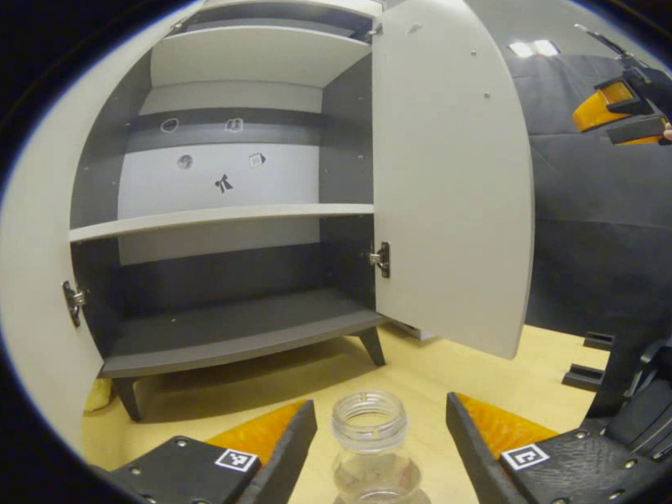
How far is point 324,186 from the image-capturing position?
64.8 cm

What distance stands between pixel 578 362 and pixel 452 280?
0.43 metres

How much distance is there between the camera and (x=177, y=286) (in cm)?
52.2

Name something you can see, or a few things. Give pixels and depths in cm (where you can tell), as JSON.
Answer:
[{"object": "cabinet", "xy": [224, 218], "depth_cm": 30.3}, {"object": "clear lidless bottle", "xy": [375, 455]}]

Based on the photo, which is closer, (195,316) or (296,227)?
(195,316)

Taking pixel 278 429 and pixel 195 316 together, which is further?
pixel 195 316

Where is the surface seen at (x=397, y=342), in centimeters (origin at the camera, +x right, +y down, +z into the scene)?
(14.5, 24.9, 57.9)

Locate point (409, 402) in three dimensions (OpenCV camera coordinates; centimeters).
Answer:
(11.5, 28.6, 35.3)

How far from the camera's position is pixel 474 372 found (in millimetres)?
405

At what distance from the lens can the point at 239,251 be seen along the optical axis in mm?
582

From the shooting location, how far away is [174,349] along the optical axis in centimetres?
32.4

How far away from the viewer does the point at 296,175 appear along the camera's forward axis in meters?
0.65

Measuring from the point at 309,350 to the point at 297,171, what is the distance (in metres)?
0.51

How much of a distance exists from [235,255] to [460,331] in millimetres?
500

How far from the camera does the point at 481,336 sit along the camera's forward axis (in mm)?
268

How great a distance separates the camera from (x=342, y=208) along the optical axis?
0.39m

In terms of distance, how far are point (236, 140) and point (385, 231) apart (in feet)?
1.51

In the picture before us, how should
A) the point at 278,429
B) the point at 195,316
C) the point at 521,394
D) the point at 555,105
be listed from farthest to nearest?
the point at 555,105 > the point at 195,316 > the point at 521,394 > the point at 278,429
